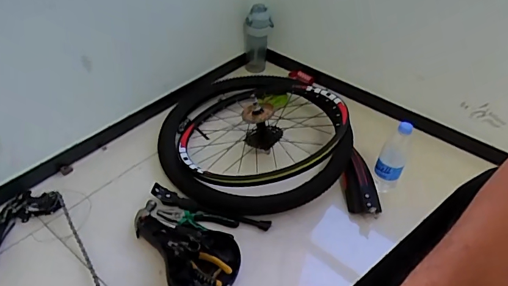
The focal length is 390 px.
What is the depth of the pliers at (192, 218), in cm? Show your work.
Opposite edges: (155, 213), (237, 227)
True size across the view ≈ 18.9 cm
Size in pixels = √((237 − 155)² + (227 − 213)²) = 83 px
Depth = focal length × true size ÷ size in pixels = 390 × 18.9 ÷ 83 = 88.8 cm
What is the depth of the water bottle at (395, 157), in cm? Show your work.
Opposite edges: (408, 122), (378, 191)
True size across the view ≈ 19.3 cm
Size in pixels = √((408 − 378)² + (191 − 122)²) = 75 px
Depth = focal length × true size ÷ size in pixels = 390 × 19.3 ÷ 75 = 100.4 cm
